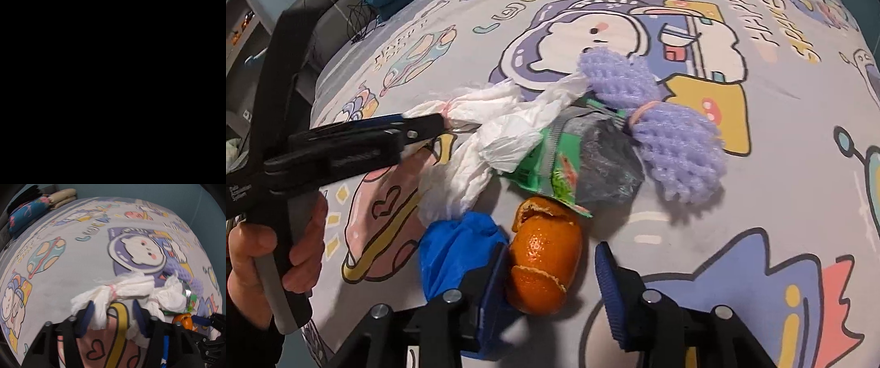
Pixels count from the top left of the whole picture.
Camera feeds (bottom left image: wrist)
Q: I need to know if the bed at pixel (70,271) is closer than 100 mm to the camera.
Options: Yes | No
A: No
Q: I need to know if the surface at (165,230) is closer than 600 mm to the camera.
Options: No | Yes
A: Yes
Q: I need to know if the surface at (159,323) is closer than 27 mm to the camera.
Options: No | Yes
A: No
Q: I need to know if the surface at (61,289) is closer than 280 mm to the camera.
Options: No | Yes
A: Yes
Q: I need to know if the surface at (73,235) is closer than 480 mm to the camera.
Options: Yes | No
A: Yes
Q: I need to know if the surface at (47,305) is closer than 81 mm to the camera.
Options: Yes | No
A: No
